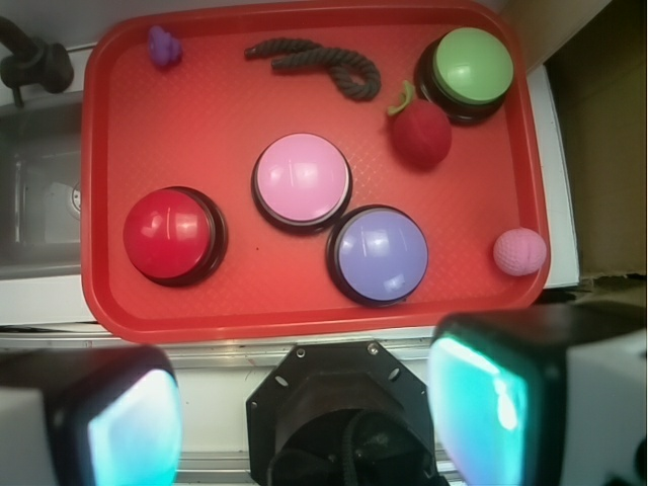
Report the depth value at the purple button seen at (383, 253). (in cm)
Answer:
The purple button seen at (383, 253) is at a depth of 26 cm.
distance from camera to pixel (264, 116)? (in cm)
Answer:
Pixel (264, 116) lies at roughly 30 cm from the camera.
Depth to pixel (154, 214), please. (in cm)
Answer:
The image puts pixel (154, 214) at a depth of 26 cm.
